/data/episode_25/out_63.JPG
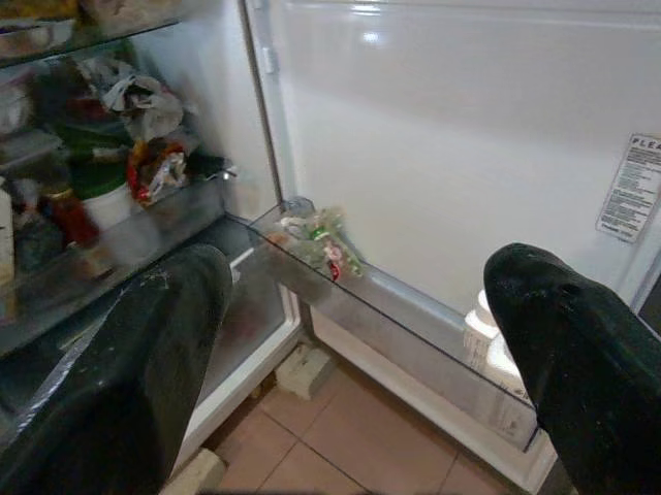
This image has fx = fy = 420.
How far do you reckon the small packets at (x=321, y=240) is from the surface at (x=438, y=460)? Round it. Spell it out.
Twenty inches
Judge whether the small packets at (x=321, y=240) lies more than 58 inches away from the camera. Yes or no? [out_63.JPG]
No
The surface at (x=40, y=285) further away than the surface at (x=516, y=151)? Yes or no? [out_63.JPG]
Yes
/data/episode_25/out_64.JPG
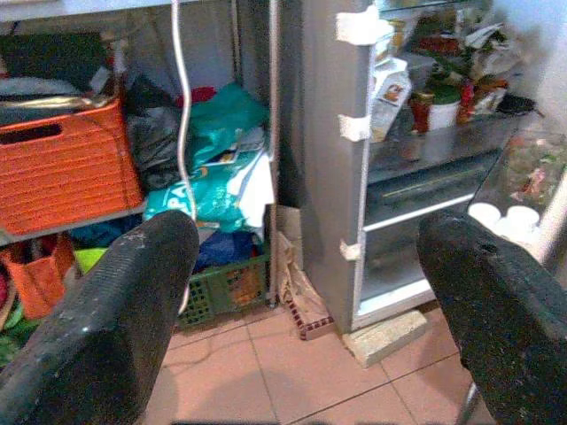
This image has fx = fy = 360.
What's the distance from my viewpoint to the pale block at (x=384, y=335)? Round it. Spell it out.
Thirty-four inches
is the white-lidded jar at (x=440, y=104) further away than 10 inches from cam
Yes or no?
Yes
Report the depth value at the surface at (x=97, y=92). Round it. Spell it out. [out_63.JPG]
Twenty-seven inches
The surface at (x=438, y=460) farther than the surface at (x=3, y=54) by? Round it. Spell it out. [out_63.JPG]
Thirteen inches
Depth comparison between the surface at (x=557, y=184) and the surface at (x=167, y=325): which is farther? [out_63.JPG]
The surface at (x=557, y=184)
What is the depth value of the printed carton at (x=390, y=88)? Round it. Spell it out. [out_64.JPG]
Twenty-seven inches
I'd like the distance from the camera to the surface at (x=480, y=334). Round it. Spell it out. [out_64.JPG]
Three inches
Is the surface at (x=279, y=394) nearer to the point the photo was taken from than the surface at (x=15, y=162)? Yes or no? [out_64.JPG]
No
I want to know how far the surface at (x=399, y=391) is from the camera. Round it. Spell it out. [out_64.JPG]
Thirty-two inches
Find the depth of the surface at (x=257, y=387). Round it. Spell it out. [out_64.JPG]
Thirty-three inches
